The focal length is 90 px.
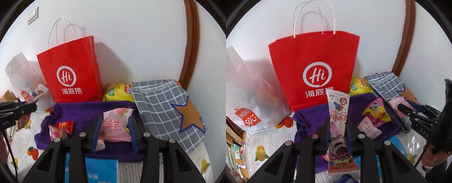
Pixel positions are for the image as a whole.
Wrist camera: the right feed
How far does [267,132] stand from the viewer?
233 millimetres

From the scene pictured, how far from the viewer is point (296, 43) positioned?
0.487 feet

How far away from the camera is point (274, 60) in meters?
0.15

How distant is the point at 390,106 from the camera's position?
30.3cm

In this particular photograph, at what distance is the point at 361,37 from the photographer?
0.968 feet

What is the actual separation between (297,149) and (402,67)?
717 millimetres

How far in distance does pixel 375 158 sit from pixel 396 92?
0.47 m

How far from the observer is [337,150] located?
9.0 cm

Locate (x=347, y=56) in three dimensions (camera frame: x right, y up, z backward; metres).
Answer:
(0.028, 0.115, -0.219)

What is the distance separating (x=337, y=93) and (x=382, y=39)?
0.44 metres

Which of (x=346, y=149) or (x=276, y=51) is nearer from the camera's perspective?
(x=346, y=149)

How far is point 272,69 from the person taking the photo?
23.7 cm

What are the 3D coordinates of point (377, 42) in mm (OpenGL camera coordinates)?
(204, 284, -337)

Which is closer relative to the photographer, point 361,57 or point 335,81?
point 335,81

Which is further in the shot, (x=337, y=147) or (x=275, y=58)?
(x=275, y=58)

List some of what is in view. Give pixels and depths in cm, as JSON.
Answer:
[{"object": "long pink snack bar", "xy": [338, 124], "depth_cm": 10.4}]

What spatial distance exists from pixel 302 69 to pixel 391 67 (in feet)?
2.01

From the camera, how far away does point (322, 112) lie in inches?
12.39
